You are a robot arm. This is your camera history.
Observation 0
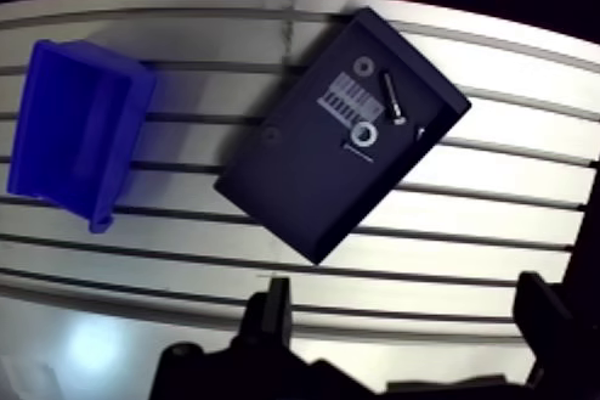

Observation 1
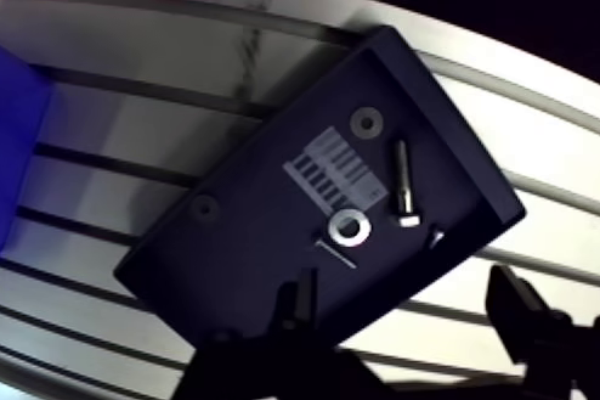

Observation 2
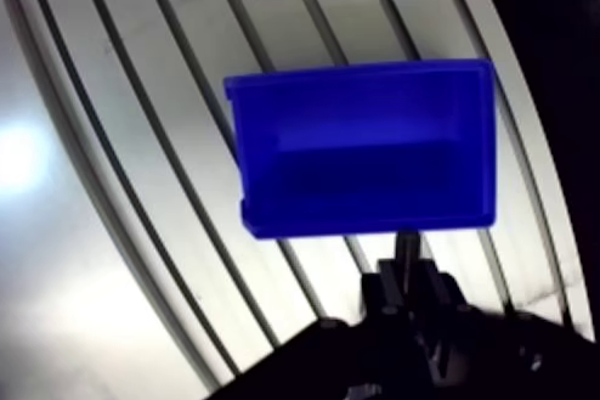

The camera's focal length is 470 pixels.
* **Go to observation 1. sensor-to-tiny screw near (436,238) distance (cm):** 26.7
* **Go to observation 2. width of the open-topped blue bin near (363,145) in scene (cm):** 10.3
